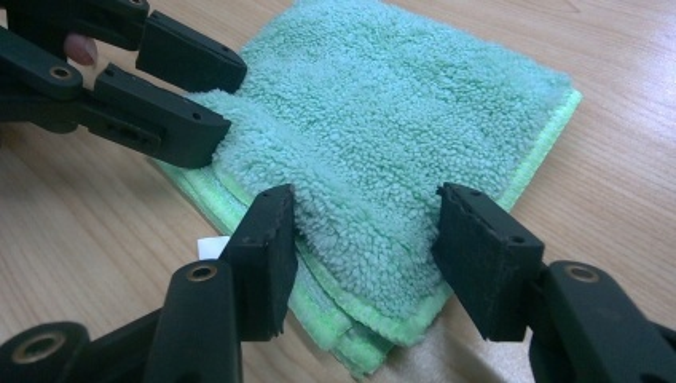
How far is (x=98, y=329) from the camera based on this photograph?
0.358 feet

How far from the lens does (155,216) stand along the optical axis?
13.2 centimetres

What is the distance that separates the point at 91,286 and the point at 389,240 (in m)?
0.105

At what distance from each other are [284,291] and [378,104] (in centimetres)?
6.8

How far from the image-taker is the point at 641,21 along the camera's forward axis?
0.165 metres

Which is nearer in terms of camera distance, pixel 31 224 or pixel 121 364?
pixel 121 364

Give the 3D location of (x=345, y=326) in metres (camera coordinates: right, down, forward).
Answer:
(0.002, 0.037, 0.094)

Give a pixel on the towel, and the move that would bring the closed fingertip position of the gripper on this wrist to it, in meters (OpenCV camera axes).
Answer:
(383,102), offset (0.006, -0.036, 0.002)

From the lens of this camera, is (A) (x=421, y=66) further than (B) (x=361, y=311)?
Yes

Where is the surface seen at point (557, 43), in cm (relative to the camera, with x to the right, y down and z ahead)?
(10.4, -7.0, 16.3)

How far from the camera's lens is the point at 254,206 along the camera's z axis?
0.083 m

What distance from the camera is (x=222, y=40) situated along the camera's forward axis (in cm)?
19.4

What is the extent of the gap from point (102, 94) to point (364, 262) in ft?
0.305

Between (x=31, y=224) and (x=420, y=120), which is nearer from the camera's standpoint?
(x=420, y=120)

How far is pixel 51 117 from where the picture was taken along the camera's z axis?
100 mm

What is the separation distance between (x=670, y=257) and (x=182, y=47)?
182 mm

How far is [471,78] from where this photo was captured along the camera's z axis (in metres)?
0.111

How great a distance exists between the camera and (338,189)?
9.5cm
